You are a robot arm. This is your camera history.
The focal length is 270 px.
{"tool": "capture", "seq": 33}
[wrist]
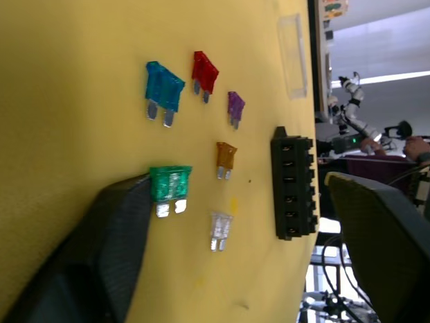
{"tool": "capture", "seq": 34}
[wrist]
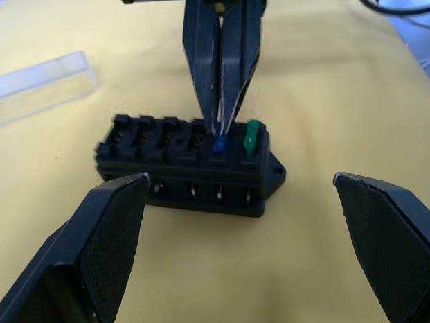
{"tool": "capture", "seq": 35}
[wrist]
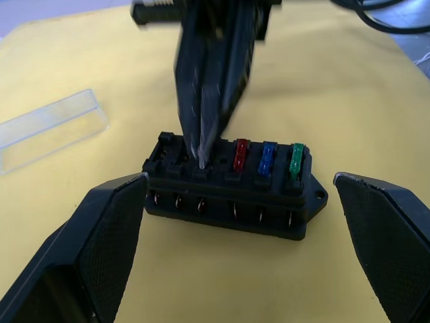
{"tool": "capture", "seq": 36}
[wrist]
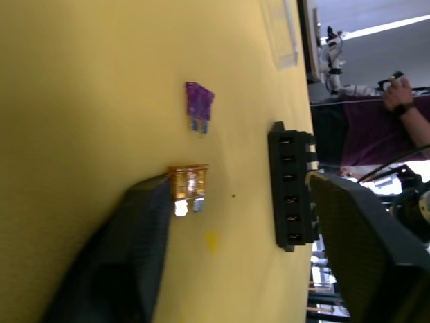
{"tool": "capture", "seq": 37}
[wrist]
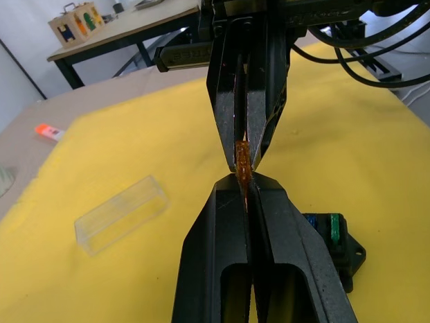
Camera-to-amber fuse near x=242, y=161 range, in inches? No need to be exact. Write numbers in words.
Four inches
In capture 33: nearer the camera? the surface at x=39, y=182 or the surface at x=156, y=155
The surface at x=39, y=182
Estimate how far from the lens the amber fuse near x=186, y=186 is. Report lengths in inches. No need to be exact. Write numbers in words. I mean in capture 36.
Four inches
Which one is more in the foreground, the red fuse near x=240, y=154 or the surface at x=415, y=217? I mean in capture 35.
The surface at x=415, y=217
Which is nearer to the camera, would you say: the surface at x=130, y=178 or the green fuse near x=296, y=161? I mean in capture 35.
The surface at x=130, y=178
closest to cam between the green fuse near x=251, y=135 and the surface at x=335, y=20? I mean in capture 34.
The green fuse near x=251, y=135
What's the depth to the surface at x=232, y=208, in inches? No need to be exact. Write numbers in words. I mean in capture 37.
Three inches
